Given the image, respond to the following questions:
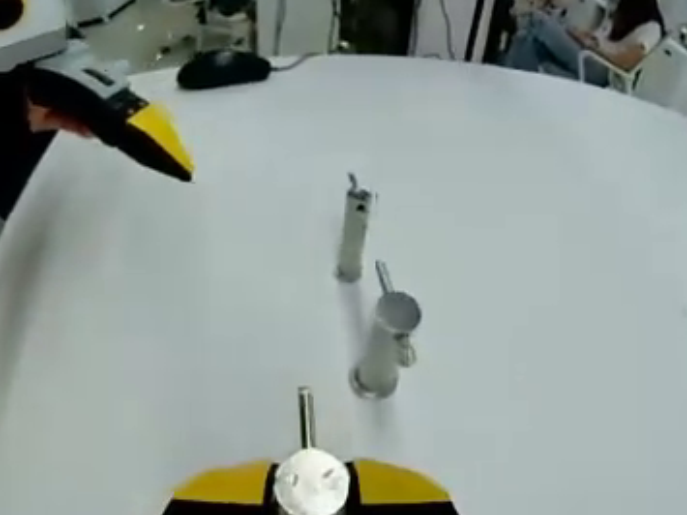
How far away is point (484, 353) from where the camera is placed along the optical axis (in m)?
0.225

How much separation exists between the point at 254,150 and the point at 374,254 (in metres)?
0.152

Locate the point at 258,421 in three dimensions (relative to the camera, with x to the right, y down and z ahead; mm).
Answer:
(-41, 80, 187)

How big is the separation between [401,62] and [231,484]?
0.553 metres

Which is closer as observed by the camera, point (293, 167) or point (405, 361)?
point (405, 361)

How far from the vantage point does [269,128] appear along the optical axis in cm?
36.9

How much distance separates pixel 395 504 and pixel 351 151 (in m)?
0.307

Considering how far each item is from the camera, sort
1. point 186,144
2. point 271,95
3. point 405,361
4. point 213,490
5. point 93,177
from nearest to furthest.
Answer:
point 213,490, point 405,361, point 93,177, point 186,144, point 271,95

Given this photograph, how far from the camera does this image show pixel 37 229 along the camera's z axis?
262 millimetres

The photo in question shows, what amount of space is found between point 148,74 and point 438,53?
177.7cm

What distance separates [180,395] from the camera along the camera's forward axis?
19.1 centimetres

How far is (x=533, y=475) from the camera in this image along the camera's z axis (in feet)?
0.578

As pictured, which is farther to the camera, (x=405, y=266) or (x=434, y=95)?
(x=434, y=95)

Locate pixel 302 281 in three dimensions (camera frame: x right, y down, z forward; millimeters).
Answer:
(-25, 15, 249)

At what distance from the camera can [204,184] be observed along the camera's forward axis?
30.6cm

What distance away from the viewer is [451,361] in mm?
221

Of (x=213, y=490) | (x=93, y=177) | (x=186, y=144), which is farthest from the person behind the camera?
(x=186, y=144)

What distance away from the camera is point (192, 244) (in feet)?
0.859

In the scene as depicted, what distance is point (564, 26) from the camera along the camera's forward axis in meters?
1.511

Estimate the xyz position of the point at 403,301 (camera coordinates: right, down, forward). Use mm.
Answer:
(24, 17, 165)

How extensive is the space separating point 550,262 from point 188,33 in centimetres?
317.7

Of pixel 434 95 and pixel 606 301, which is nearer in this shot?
pixel 606 301

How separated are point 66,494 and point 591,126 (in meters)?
0.651
